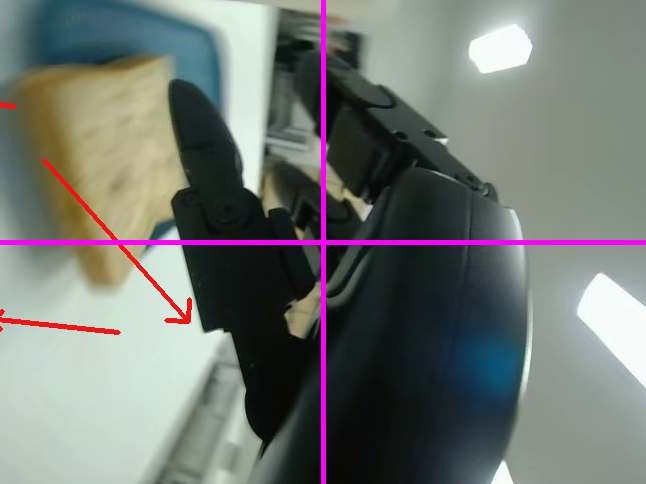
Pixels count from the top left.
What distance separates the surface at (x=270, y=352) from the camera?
6.9 cm

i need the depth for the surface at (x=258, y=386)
6.7 cm

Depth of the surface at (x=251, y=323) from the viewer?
7.1 cm

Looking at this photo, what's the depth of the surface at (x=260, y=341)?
7.0 cm

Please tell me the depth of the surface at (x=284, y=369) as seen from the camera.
6.8 cm

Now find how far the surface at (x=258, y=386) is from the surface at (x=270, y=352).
0.7 cm

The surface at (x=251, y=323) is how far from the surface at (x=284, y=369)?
1.3 cm

